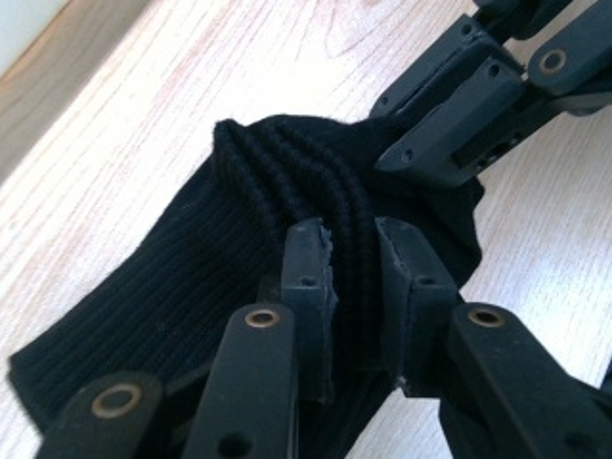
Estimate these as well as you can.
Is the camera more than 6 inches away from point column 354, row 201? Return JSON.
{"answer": false}
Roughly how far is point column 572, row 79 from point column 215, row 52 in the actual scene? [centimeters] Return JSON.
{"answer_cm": 11.6}
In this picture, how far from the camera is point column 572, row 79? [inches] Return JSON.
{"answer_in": 3.2}
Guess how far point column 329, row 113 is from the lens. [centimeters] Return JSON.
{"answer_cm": 14.8}
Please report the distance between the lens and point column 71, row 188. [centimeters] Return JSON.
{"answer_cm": 13.8}
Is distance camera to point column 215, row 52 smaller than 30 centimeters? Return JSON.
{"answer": true}
